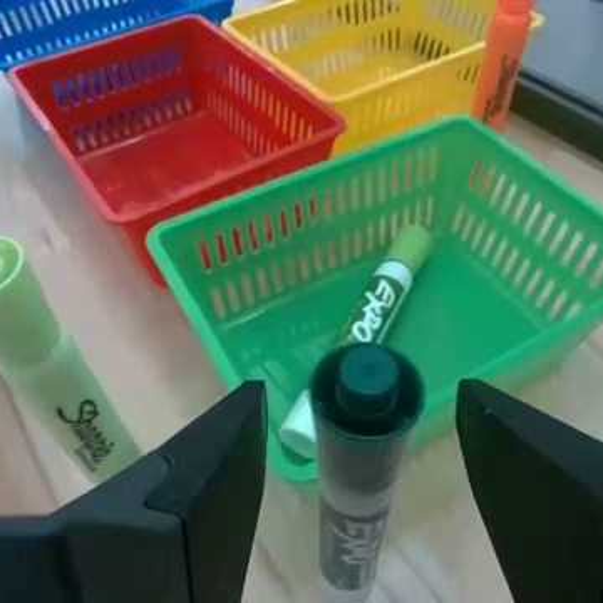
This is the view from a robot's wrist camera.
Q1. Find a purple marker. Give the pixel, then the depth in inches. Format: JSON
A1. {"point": null, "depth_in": null}

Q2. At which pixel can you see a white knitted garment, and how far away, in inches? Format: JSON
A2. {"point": null, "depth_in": null}

